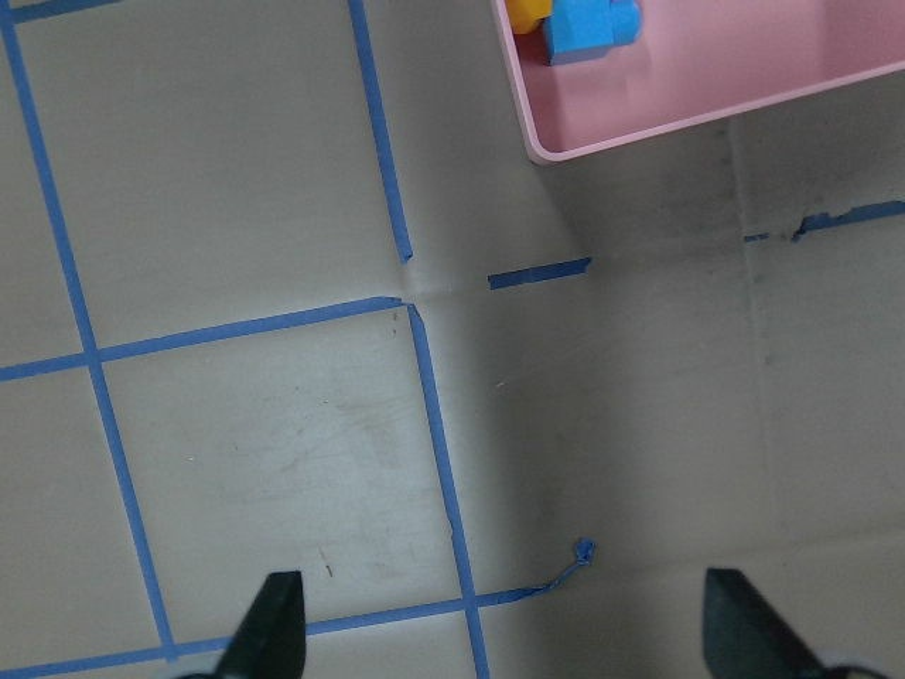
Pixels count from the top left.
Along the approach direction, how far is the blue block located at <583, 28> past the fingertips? The blue block located at <583, 28> is 10.8 inches ahead.
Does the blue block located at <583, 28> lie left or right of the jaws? I'm going with right.
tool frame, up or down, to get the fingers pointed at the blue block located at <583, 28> For pointing at the blue block located at <583, 28>, the required vertical shift in the tool frame is up.
